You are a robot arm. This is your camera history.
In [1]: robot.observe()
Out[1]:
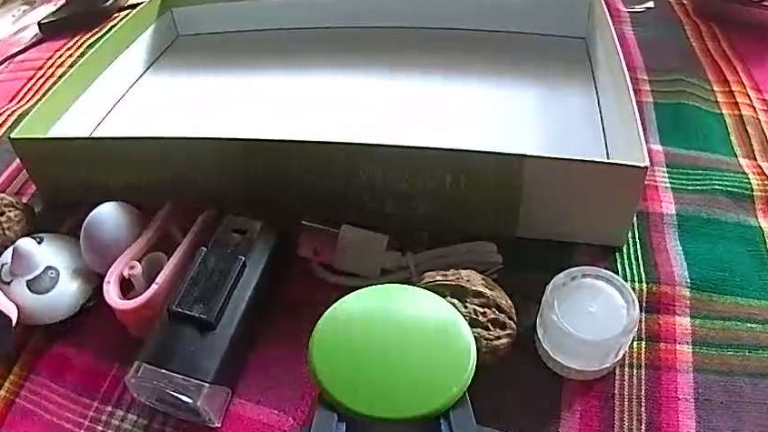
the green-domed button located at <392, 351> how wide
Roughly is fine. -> 0.03 metres
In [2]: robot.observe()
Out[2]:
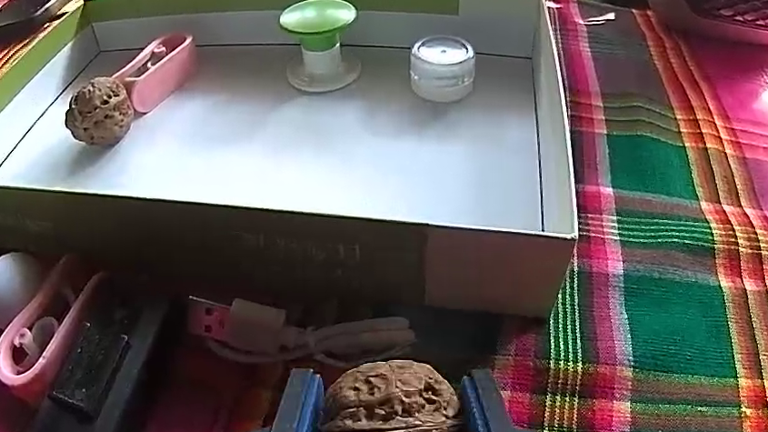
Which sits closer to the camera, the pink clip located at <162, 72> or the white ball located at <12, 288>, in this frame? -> the white ball
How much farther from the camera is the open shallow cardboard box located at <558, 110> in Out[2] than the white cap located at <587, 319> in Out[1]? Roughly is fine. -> 0.04 metres
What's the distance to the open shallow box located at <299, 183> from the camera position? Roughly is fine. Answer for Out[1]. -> 0.18 metres
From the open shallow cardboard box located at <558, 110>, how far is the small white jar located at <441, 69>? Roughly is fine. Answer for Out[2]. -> 0.06 metres
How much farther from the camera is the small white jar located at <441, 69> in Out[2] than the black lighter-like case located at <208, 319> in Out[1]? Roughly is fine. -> 0.07 metres
